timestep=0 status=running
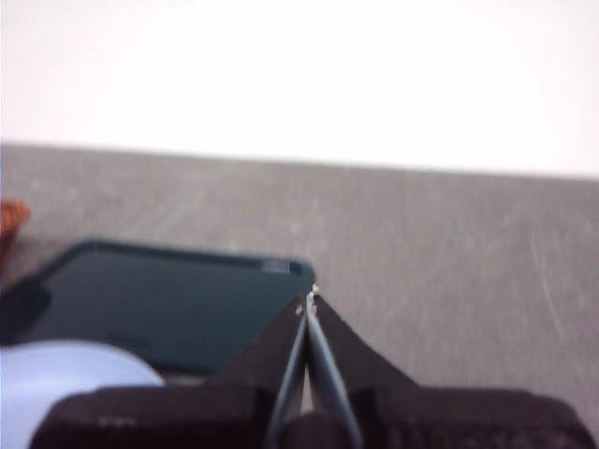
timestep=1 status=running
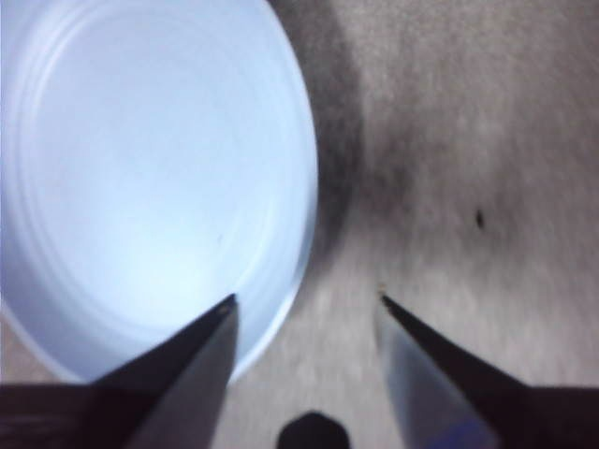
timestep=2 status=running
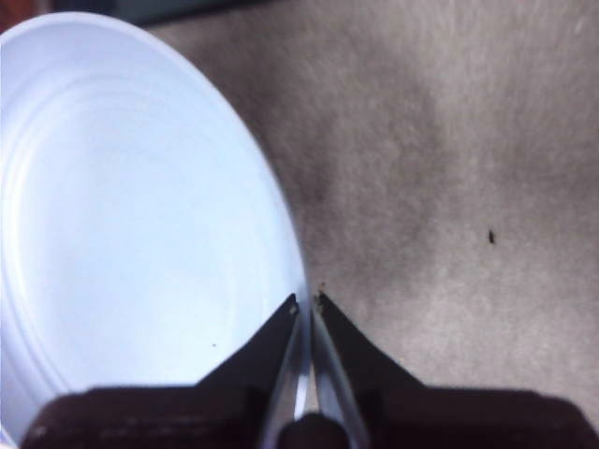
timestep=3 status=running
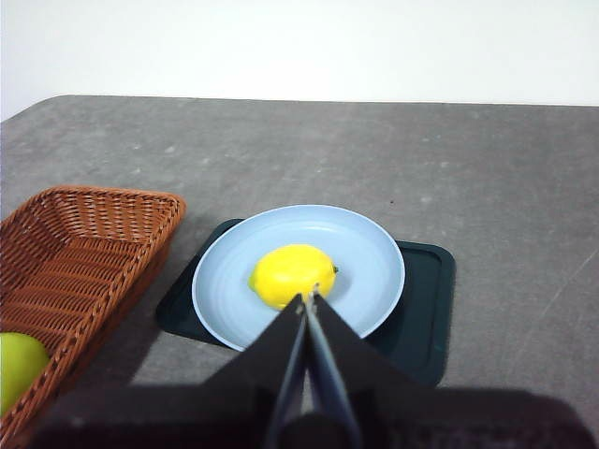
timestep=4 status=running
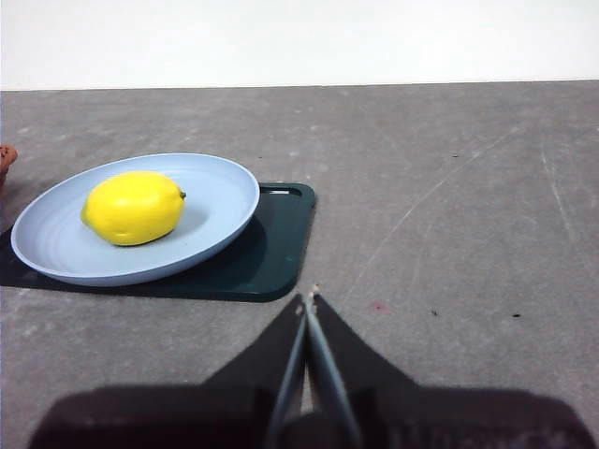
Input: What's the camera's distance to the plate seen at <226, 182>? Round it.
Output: 16 in
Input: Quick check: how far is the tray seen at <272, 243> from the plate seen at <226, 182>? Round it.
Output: 4 in
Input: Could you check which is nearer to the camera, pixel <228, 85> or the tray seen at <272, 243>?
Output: the tray seen at <272, 243>
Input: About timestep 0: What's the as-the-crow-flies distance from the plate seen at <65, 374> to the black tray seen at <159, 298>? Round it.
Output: 5 in
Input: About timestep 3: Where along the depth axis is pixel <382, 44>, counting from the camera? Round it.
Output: 27 in
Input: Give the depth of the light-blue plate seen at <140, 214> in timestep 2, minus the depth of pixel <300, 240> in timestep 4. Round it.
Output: -7 in
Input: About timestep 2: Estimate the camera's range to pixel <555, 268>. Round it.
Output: 7 in
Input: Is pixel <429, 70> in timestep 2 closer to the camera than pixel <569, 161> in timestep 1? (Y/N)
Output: N
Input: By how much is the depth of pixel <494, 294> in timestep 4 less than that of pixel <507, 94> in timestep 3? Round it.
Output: 15 in
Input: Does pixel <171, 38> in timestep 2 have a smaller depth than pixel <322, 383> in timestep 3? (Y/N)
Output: N
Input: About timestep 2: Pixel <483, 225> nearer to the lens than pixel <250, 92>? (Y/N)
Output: Y
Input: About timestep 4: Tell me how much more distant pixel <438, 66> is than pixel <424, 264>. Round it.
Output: 15 in
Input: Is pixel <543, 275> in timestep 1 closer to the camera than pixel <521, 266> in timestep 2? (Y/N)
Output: Y
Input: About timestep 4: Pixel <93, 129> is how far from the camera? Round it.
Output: 24 in
